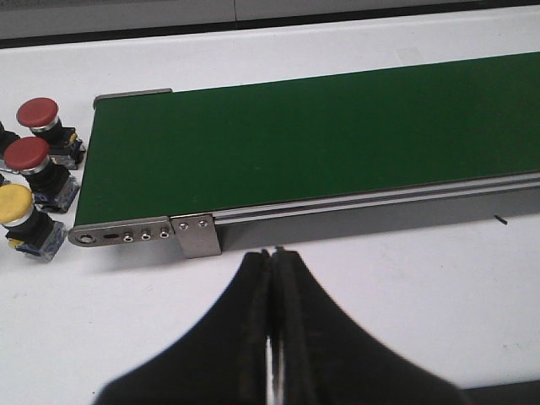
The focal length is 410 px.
Operator: Say the depth of the red button at pixel (38, 111).
A: 40 cm B: 60 cm
Robot: A
Operator: How wide is the red button at pixel (38, 111), for grasping purposes?
A: 4 cm B: 6 cm
Robot: A
Operator: What distance is the yellow button at pixel (15, 197) from the camera at?
A: 34 cm B: 68 cm
Robot: A
Operator: How far is the red button at pixel (38, 111) away from the yellow button at pixel (15, 197)?
A: 17 cm B: 10 cm C: 6 cm D: 4 cm
Robot: B
